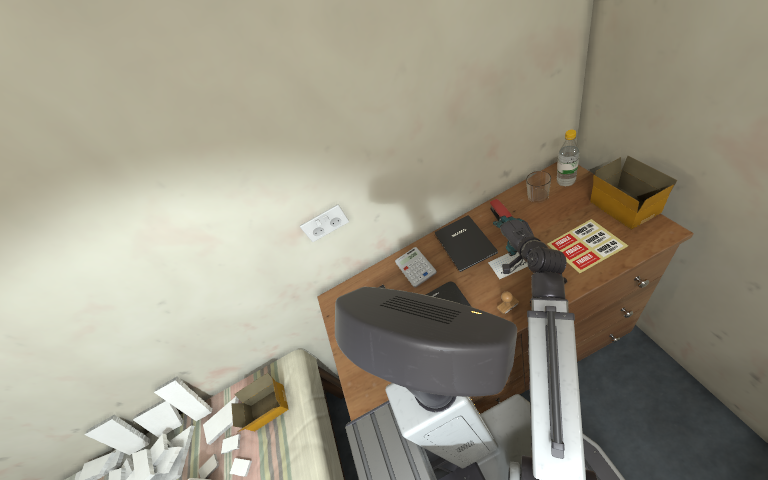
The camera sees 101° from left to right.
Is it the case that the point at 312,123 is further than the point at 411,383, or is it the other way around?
the point at 312,123

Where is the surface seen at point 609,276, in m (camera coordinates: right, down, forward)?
(0.660, 0.107, 0.928)

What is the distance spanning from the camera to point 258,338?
52.06 inches

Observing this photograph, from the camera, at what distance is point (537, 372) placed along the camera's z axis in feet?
2.255

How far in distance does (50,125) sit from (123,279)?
45.6 centimetres

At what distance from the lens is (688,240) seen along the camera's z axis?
102.3 centimetres

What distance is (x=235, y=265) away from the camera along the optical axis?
1.044m

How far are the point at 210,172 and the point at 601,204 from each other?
1199 mm

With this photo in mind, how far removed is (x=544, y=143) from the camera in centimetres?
119.6

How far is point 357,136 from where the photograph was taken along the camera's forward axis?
910 mm

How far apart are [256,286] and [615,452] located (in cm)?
155.9

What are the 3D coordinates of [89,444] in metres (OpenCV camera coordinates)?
(-1.271, 0.882, 1.369)

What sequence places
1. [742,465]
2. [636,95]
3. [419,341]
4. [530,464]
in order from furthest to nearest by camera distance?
[742,465] > [636,95] > [530,464] > [419,341]

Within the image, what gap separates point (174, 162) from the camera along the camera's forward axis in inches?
30.78

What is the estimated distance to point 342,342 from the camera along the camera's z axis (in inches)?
14.95

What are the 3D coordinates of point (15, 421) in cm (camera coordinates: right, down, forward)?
(-131.7, 64.9, 113.4)

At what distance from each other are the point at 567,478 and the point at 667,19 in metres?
1.053

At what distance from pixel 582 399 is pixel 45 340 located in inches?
79.40

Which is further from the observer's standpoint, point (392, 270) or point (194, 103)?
point (392, 270)

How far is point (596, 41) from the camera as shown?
3.149ft

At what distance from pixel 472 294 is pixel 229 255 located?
2.607 feet

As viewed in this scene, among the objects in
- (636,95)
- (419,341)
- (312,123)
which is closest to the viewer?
(419,341)

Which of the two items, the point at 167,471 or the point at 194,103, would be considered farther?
the point at 167,471
